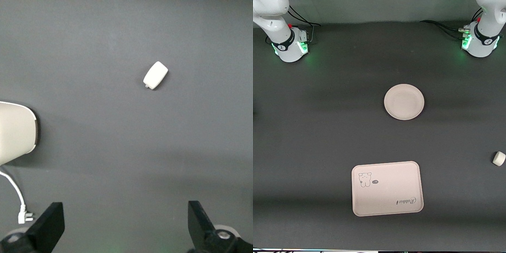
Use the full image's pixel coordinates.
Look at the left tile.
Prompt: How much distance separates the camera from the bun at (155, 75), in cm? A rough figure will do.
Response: Its depth is about 51 centimeters.

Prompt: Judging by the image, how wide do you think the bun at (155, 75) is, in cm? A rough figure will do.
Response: Maybe 4 centimeters.

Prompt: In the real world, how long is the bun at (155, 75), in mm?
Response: Roughly 66 millimeters at its longest.

